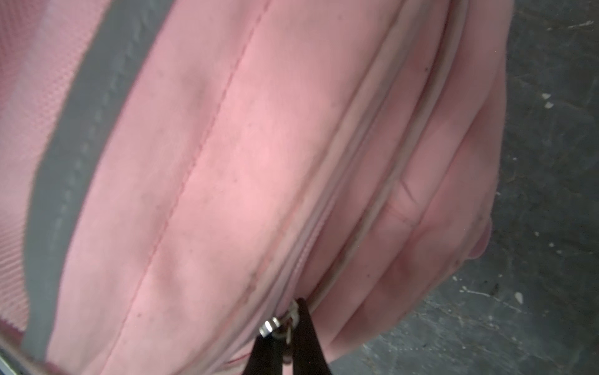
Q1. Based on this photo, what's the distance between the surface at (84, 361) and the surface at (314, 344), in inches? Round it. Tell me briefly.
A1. The Euclidean distance from the surface at (84, 361) to the surface at (314, 344) measures 3 inches.

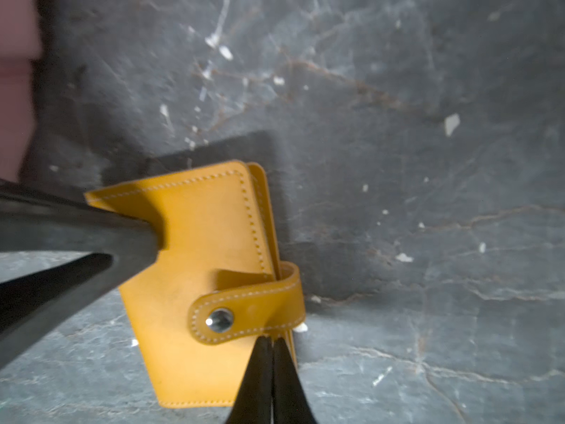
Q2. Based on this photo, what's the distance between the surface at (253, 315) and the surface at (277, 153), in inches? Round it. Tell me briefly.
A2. The Euclidean distance from the surface at (253, 315) to the surface at (277, 153) measures 2 inches.

